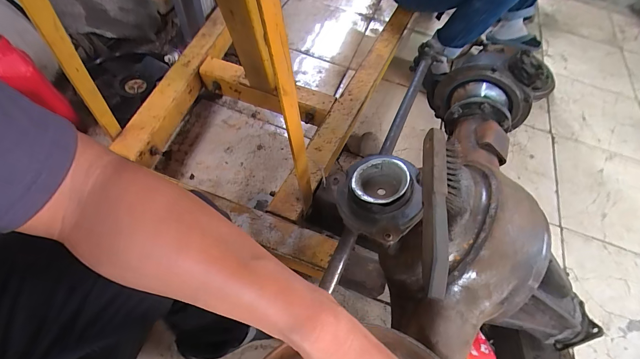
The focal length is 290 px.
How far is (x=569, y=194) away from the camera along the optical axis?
0.86 meters

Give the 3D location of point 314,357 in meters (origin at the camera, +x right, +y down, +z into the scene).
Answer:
(-0.004, 0.119, 0.192)

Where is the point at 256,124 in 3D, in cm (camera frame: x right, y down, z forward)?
(-19.8, -17.0, 89.1)

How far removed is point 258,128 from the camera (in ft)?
2.90

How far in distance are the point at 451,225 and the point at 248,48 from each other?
0.51 meters

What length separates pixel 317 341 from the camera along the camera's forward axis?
193 millimetres

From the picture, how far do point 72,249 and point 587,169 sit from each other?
4.058 feet

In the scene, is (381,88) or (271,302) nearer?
(271,302)

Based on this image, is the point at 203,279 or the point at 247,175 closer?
the point at 203,279

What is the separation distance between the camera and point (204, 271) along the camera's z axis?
0.691 ft

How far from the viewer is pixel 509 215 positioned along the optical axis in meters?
0.36

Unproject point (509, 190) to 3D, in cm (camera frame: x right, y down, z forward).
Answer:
(25.3, 1.5, 38.2)

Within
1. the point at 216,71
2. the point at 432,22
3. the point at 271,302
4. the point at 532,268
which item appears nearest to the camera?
the point at 271,302

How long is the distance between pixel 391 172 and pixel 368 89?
0.46 metres

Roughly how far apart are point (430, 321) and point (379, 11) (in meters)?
1.12

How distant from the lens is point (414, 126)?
93.3cm

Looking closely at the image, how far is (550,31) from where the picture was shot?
1144 millimetres

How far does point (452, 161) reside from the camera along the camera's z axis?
0.40m

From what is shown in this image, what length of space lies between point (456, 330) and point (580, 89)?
116.8 cm

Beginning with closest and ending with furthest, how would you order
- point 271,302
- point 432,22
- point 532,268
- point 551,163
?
point 271,302, point 532,268, point 551,163, point 432,22

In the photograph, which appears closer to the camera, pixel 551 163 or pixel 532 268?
pixel 532 268

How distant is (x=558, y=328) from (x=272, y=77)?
0.71 meters

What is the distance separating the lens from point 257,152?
0.85m
